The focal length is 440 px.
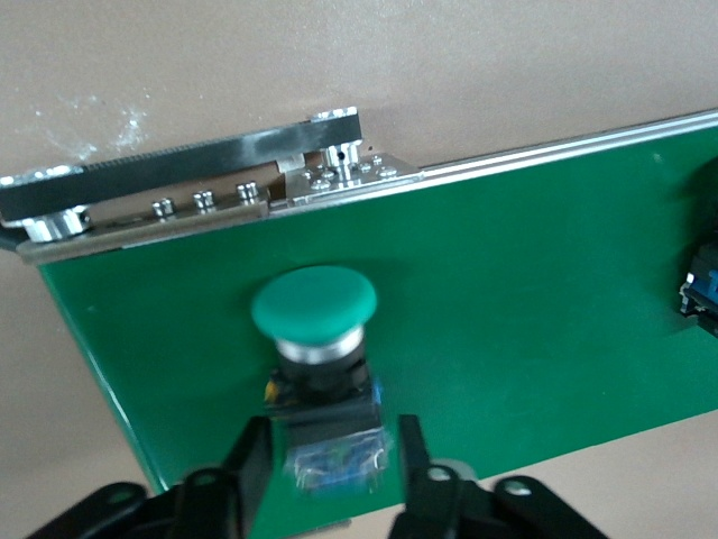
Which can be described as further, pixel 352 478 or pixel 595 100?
pixel 595 100

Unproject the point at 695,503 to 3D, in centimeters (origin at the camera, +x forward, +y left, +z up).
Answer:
(38.1, -29.3, -20.2)

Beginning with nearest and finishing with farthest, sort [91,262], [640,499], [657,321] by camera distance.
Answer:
1. [91,262]
2. [657,321]
3. [640,499]

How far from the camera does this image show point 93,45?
0.175 metres

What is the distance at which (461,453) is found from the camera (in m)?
0.198

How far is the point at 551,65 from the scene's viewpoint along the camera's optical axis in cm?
21.5

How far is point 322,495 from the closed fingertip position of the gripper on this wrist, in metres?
0.047

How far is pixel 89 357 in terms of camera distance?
0.155 m

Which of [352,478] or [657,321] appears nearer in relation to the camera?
[352,478]

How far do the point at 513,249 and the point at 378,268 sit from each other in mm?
53

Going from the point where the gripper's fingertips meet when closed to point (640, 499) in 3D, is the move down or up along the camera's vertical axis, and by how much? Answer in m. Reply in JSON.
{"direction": "down", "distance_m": 0.128}

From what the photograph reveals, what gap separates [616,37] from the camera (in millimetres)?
216

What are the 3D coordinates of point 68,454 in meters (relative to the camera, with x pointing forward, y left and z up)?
(0.243, 0.165, -0.101)

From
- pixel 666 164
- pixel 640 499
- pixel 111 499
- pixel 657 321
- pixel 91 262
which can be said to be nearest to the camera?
pixel 111 499

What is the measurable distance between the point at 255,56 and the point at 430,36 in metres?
0.080

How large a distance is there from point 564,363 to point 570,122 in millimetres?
127

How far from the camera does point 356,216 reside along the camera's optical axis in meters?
0.150

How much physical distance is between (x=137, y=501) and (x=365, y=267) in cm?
9.6

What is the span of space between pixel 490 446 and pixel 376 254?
0.111m

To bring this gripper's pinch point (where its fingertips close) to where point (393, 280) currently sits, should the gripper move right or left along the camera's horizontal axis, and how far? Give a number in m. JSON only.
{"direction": "right", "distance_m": 0.022}

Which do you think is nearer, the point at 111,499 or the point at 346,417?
the point at 111,499

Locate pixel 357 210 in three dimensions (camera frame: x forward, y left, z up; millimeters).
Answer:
(149, 2, 22)

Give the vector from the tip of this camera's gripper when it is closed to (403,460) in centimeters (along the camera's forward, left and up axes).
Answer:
(-2.8, -2.3, 0.4)

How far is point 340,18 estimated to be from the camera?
189 millimetres

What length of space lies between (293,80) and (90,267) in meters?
0.116

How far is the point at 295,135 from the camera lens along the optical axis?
16.5 cm

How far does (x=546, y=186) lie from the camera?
15.9 centimetres
